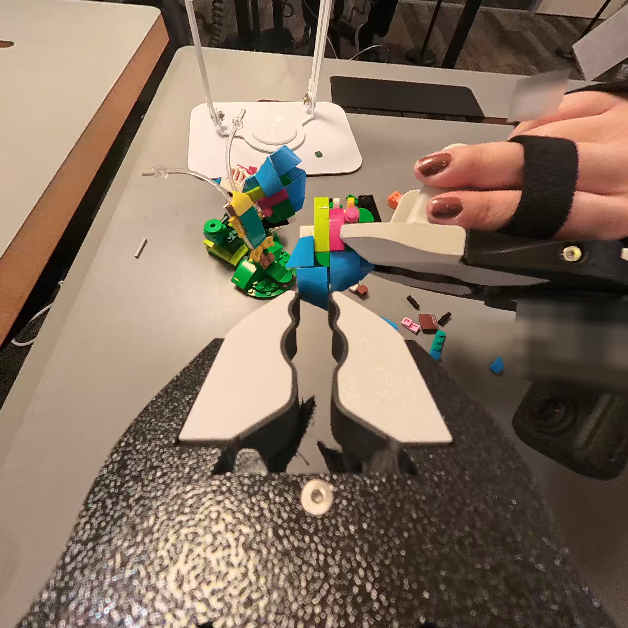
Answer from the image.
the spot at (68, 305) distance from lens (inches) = 9.4
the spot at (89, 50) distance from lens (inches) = 13.9
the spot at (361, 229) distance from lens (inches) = 4.9
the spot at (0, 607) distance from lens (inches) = 6.1
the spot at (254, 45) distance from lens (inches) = 59.4
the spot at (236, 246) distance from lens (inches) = 10.4
